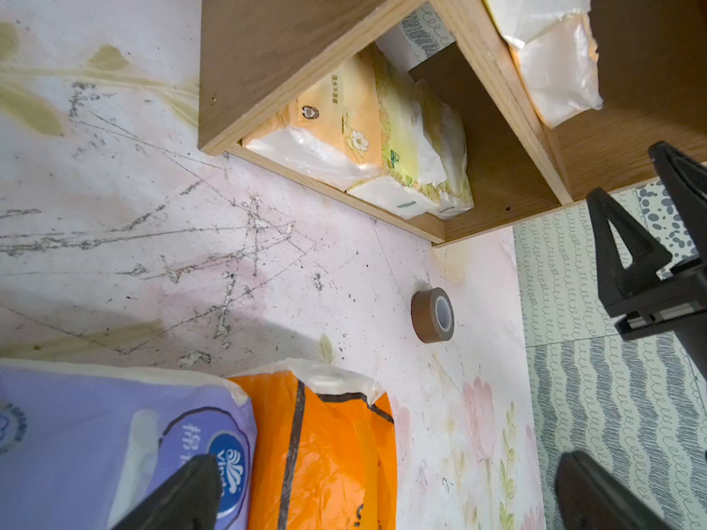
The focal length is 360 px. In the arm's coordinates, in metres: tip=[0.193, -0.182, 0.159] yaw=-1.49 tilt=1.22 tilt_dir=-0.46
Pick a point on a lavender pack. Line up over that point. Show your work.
Lavender pack: pixel (49, 457)
Spot straight below the gripper: (141, 471)
Gap right in the image ≈ -0.049 m
Gap up in the image ≈ 0.004 m
Image right, in the arm's axes = (cos(yaw), sin(yaw)) = (cos(-1.49), sin(-1.49)) = (0.081, -0.997)
Image up, in the arm's axes = (-sin(yaw), cos(yaw)) = (0.997, 0.081)
Move = gap right * image right + gap up * image up = -0.049 * (0.081, -0.997) + 0.004 * (0.997, 0.081) = (0.000, 0.049) m
Target = tip + move = (0.193, -0.182) + (0.000, 0.049) = (0.193, -0.133) m
Length of the move = sqrt(0.000^2 + 0.049^2) = 0.049 m
Already lined up (within 0.02 m)? 0.049 >= 0.02, so no
